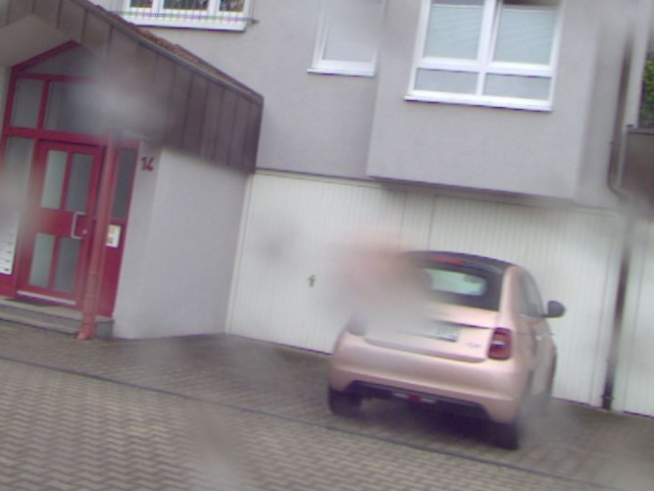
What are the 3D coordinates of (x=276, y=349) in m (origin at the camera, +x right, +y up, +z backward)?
(-0.71, -1.34, -13.01)

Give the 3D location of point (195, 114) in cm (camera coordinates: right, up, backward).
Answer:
(-166, 158, -1206)

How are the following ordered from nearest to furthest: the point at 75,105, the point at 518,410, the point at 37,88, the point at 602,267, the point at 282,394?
1. the point at 518,410
2. the point at 282,394
3. the point at 602,267
4. the point at 37,88
5. the point at 75,105

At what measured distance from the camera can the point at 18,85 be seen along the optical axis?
12.7 metres

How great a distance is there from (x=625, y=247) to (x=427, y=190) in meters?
2.58

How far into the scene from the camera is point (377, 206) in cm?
1311

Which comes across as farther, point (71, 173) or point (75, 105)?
point (75, 105)

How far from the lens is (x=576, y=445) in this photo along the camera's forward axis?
899 cm

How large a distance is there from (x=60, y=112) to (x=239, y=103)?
8.27 ft

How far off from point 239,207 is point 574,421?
5.63m

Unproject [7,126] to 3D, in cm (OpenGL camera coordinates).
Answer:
(-424, 152, -1262)

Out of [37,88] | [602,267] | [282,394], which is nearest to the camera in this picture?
[282,394]

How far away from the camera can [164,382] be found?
8.99 metres

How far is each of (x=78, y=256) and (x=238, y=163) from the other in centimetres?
260

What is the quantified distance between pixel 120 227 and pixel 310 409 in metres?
4.56

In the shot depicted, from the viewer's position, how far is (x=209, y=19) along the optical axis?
1417 cm

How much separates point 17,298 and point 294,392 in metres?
5.43

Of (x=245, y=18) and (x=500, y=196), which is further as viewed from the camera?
(x=245, y=18)

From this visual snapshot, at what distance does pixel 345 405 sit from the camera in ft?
27.0

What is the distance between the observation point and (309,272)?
44.1 ft

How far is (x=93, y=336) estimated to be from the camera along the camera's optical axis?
36.3 feet

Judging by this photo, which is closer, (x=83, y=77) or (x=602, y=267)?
(x=602, y=267)

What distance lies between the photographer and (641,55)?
39.2 feet
